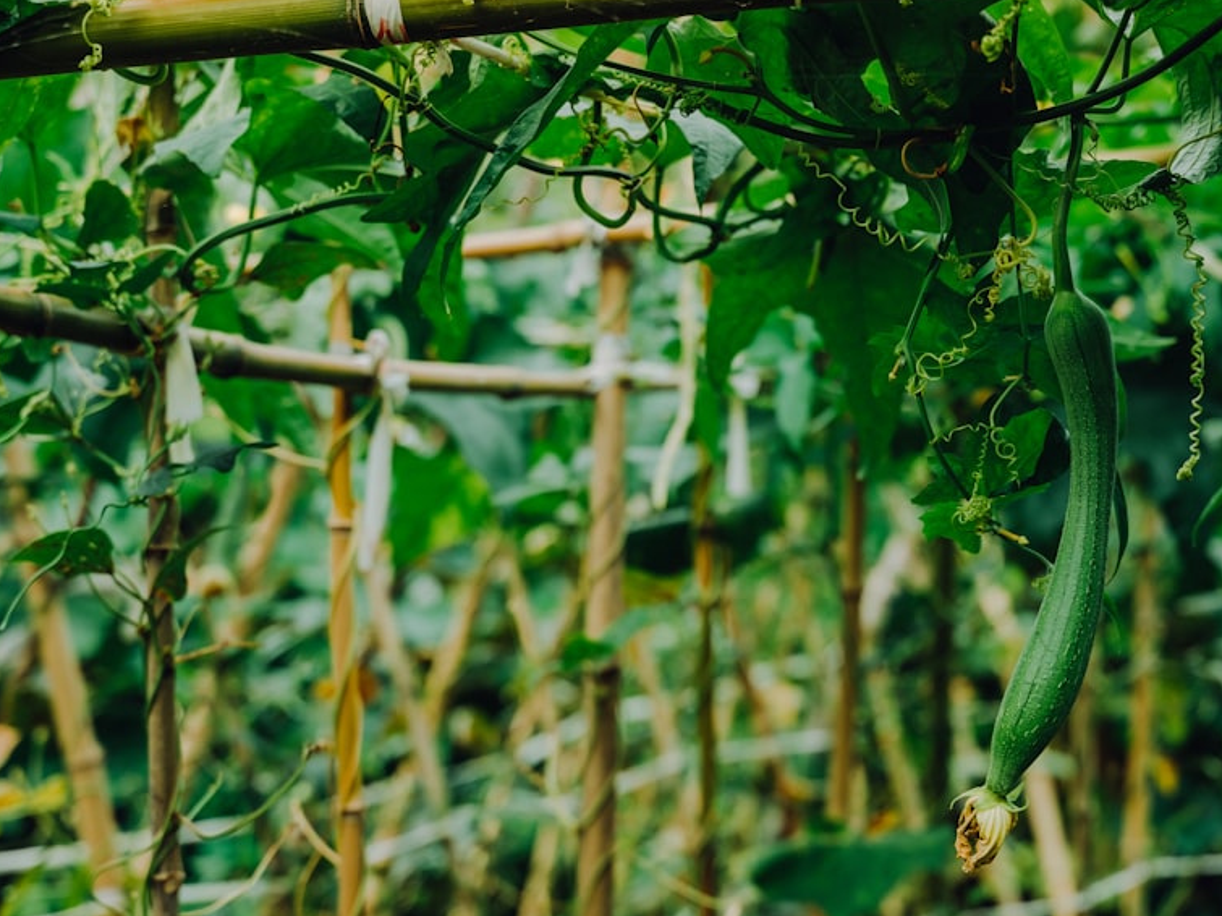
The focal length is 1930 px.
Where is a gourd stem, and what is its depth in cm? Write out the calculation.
Location: (1067, 209)
Opposite edges: (1059, 288), (1077, 117)
Size in pixels = √((1077 - 1059)² + (288 - 117)²) = 172 px
Physical size ≈ 8.4 cm
Depth = focal length × physical size / size in pixels = 1930 × 8.4 / 172 = 94.3 cm
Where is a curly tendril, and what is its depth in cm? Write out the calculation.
Location: (1193, 326)
Opposite edges: (1174, 186), (1193, 474)
Size in pixels = √((1193 - 1174)² + (474 - 186)²) = 289 px
Physical size ≈ 14.7 cm
Depth = focal length × physical size / size in pixels = 1930 × 14.7 / 289 = 98.2 cm
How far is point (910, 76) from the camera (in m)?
0.973
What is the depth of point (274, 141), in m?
1.185
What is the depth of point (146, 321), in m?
1.221
